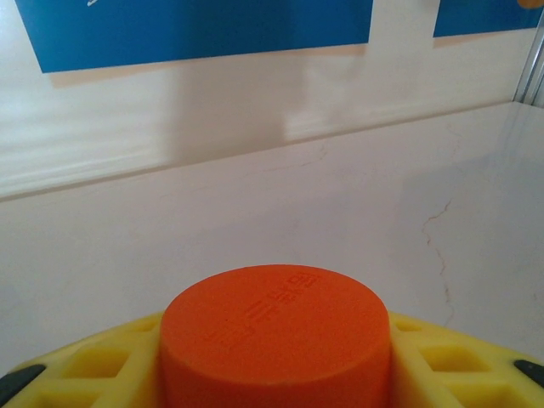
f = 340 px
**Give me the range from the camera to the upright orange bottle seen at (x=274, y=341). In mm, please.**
63 mm

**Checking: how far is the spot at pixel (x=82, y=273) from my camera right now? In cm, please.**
27.2 cm

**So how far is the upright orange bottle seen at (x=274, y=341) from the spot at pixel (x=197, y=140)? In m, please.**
0.416 m

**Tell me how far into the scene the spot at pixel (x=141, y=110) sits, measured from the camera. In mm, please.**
405 mm

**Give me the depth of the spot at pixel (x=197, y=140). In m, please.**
0.451 m

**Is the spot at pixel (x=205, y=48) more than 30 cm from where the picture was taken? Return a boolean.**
true

